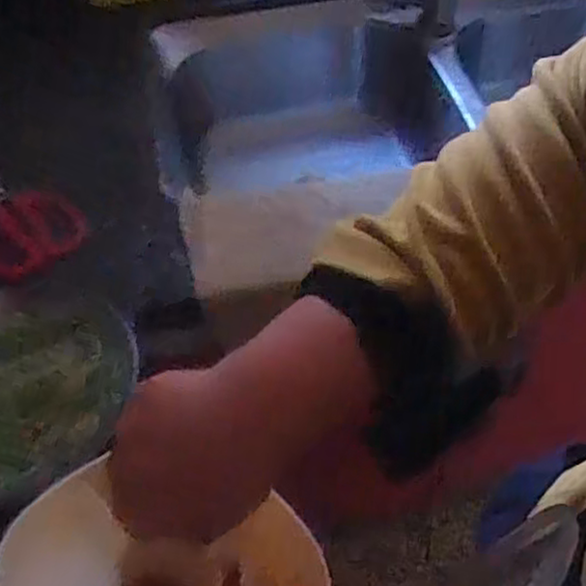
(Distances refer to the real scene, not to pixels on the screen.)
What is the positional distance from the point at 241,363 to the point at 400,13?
801 mm

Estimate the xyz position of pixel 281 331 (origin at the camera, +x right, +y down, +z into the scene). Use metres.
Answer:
(-0.005, 0.017, 0.317)

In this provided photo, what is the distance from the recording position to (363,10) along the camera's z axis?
975 mm

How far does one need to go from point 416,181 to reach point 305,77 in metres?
0.82

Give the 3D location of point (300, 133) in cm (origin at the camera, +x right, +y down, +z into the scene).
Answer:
(1.1, -23.0, 102.2)

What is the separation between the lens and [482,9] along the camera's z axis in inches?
38.52

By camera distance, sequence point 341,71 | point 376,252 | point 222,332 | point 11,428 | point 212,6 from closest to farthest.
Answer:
point 376,252 → point 11,428 → point 222,332 → point 212,6 → point 341,71

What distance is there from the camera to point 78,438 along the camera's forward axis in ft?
1.79

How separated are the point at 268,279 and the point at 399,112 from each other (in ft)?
1.98

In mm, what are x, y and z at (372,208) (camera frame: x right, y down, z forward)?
(79, -85, 704)

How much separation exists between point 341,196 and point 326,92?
479 mm

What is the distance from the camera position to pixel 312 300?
32.6cm

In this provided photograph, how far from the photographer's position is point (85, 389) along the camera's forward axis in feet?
1.89

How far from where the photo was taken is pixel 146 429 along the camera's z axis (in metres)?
0.33

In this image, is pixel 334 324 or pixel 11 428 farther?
pixel 11 428

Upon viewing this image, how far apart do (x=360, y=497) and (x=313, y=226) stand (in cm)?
36.7

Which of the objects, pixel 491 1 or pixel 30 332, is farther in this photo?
pixel 491 1

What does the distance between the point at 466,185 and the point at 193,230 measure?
413 mm

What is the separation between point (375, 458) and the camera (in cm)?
34.1

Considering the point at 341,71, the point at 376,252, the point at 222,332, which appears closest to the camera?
the point at 376,252

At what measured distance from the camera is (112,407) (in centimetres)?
56.2

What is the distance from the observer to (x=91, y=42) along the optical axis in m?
1.02

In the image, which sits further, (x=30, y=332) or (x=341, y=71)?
(x=341, y=71)
